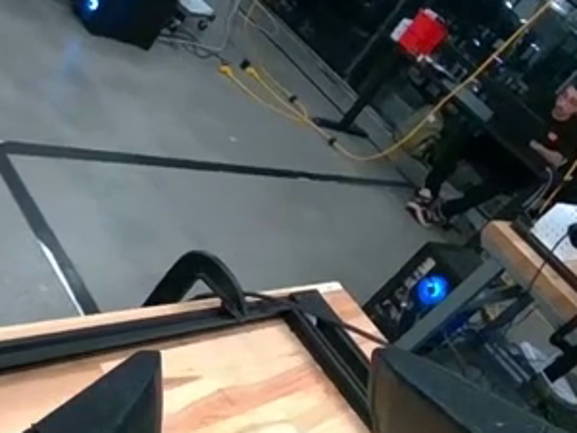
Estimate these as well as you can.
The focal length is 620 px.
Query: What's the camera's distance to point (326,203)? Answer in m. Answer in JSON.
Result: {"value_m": 3.78}
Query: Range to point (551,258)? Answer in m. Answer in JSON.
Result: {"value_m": 1.98}
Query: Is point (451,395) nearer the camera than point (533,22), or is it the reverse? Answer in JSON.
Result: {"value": "point (451,395)"}
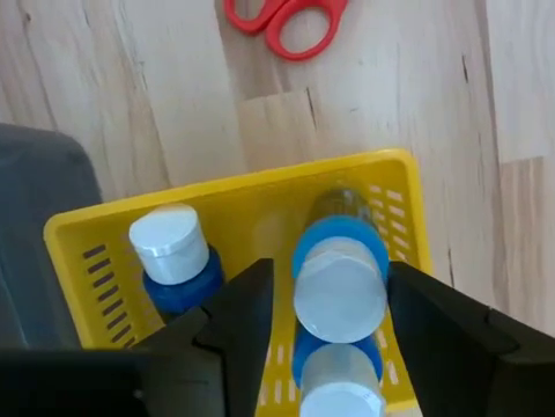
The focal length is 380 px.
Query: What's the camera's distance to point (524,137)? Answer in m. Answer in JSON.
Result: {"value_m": 0.19}
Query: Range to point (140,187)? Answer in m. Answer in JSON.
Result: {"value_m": 0.21}
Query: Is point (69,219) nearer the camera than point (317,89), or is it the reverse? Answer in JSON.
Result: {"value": "point (69,219)"}
